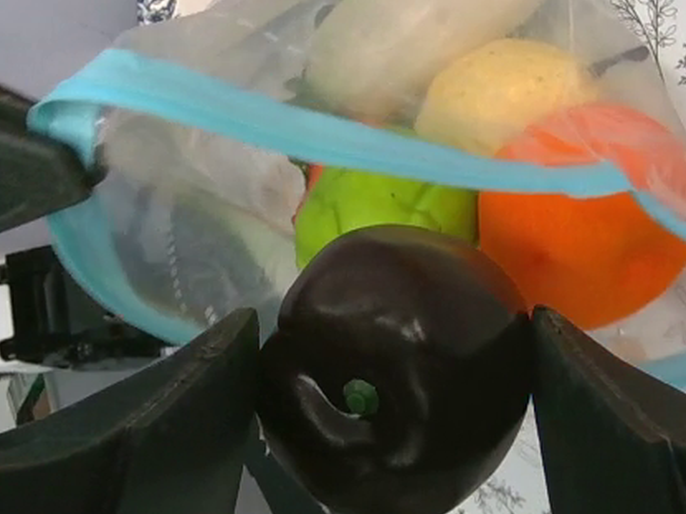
- How wide must the gripper open to fit around the food at (395, 362)?
- 5.4 cm
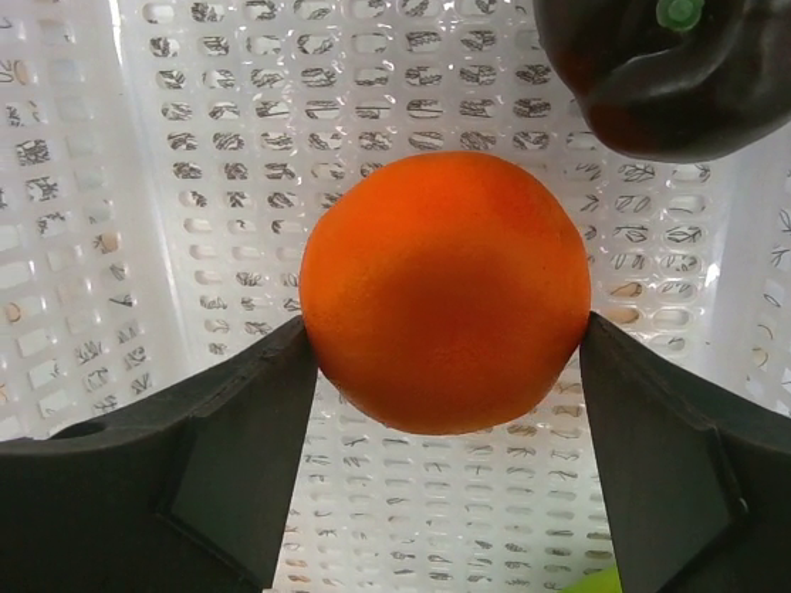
- How wide must the gripper open to fit around the orange?
- 6.8 cm
